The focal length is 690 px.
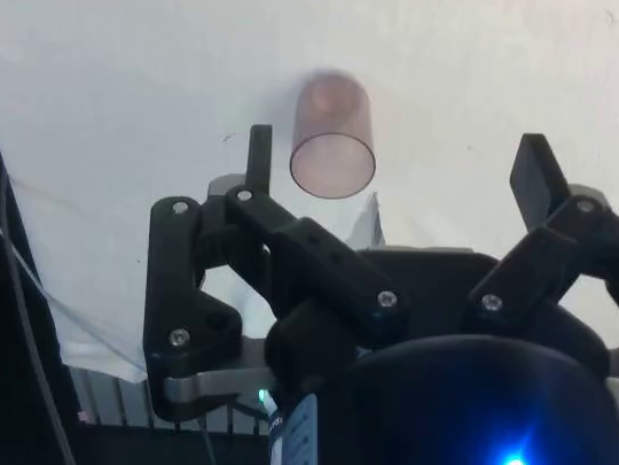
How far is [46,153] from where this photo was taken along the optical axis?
2.215 ft

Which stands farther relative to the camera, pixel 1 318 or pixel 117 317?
pixel 1 318

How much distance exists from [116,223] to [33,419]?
18.52 inches

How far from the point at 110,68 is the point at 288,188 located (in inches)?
7.93

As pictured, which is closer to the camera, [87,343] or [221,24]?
[221,24]

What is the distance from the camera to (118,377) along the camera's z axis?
95.1cm

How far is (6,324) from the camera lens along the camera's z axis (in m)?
1.145

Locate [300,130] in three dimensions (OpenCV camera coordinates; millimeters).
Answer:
(-7, -82, 563)

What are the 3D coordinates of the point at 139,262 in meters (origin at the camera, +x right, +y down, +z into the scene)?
(-0.193, 0.034, 0.786)

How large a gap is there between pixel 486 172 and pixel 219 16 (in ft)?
0.953

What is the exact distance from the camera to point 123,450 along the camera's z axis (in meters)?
1.034

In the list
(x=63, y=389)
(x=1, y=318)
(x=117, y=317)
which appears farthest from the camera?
(x=1, y=318)

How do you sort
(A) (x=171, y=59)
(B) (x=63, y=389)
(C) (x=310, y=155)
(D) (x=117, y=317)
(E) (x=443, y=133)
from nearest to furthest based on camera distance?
(C) (x=310, y=155) → (A) (x=171, y=59) → (E) (x=443, y=133) → (D) (x=117, y=317) → (B) (x=63, y=389)

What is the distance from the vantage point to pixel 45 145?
0.668 metres

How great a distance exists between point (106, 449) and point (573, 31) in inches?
33.14

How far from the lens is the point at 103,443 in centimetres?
103.5

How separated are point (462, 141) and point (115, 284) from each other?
43.0cm

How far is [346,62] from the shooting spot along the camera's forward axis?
1.954 ft

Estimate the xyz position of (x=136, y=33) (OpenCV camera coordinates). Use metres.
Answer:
(-0.143, -0.164, 0.580)

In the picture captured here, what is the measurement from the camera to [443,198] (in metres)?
0.701

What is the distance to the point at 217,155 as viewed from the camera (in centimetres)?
67.0

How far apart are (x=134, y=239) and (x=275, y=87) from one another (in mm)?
256

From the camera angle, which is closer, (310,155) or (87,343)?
(310,155)
